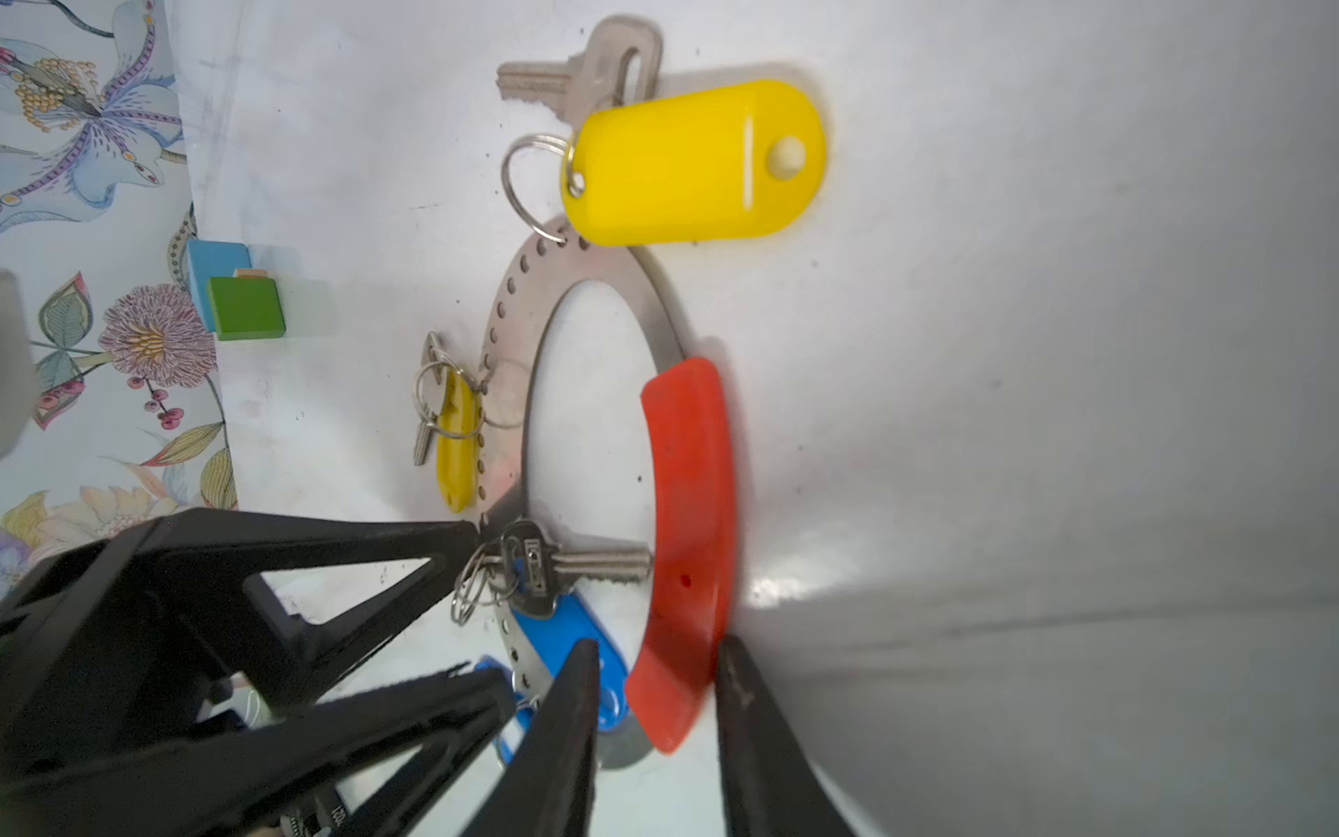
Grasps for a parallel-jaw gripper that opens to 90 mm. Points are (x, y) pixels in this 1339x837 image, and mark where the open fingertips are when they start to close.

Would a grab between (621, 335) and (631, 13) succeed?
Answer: Yes

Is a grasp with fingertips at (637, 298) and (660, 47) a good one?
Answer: Yes

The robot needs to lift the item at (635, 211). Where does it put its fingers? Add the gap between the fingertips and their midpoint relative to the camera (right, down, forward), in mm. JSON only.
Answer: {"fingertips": [[654, 49], [667, 301]], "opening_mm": 43, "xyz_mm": [2, -39, 89]}

